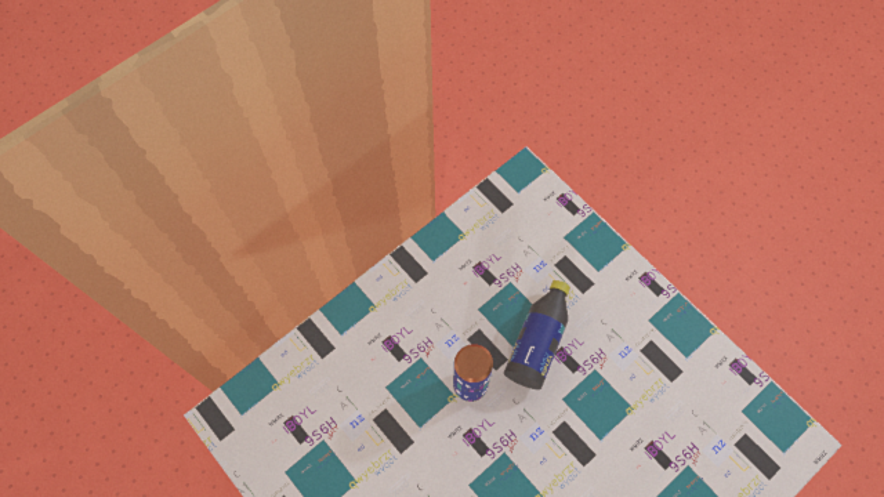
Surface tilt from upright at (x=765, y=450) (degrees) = 90 deg
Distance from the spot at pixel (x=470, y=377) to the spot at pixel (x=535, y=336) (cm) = 15 centimetres
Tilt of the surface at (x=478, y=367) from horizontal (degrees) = 1 deg
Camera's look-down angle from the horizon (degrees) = 67 deg
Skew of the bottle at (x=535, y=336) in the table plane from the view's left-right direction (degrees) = 66 deg
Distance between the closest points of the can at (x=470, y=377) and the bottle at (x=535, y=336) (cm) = 2 centimetres
